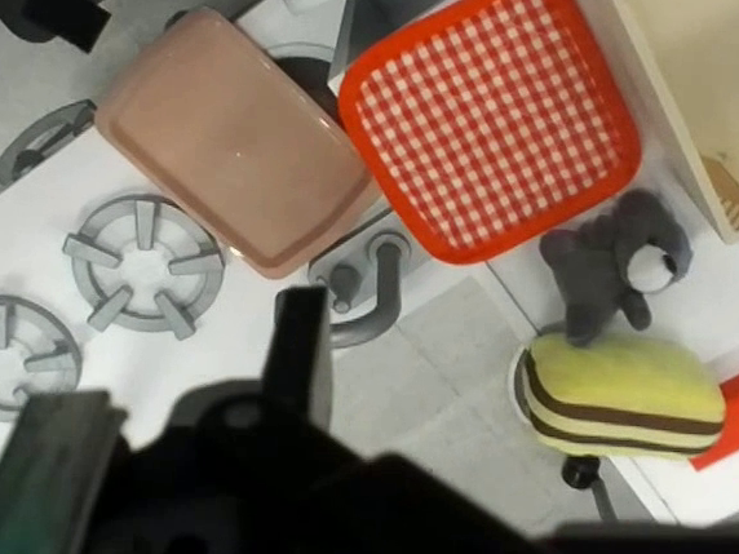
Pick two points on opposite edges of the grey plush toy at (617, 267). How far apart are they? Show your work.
True size ≈ 5.2 cm
Edge pixels: (591, 217), (648, 326)
Apparent size = √((648 - 591)² + (326 - 217)²) = 123 px
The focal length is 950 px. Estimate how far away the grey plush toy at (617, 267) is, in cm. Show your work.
Depth = focal length × true size / apparent size = 950 × 5.2 / 123 = 40.2 cm
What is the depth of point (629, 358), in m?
0.406
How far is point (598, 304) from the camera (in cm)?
39.9
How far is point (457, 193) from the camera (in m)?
0.408
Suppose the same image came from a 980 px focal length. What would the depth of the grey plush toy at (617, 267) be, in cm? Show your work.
Depth = focal length × true size / apparent size = 980 × 5.2 / 123 = 41.4 cm
